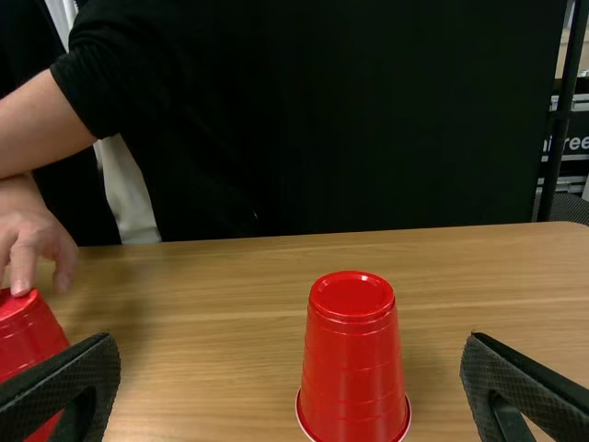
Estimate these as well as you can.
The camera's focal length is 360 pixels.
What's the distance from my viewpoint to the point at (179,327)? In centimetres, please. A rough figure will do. about 43 centimetres
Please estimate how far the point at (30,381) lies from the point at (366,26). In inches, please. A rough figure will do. about 30 inches
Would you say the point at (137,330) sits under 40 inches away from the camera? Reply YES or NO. YES
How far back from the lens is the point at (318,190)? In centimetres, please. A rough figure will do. about 77 centimetres
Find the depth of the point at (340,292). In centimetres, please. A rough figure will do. about 27 centimetres
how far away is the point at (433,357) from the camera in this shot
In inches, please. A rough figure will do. about 14 inches
